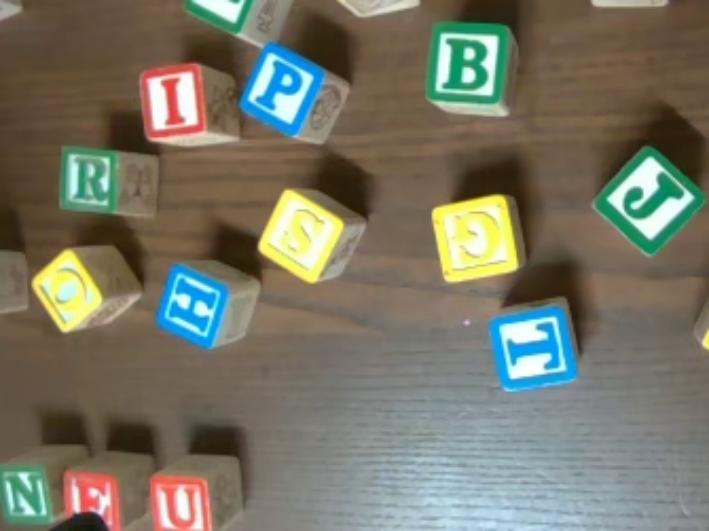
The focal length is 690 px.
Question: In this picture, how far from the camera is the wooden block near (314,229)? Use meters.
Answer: 0.284

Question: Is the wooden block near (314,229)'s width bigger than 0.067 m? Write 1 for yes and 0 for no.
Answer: 0

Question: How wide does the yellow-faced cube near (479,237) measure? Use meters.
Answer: 0.032

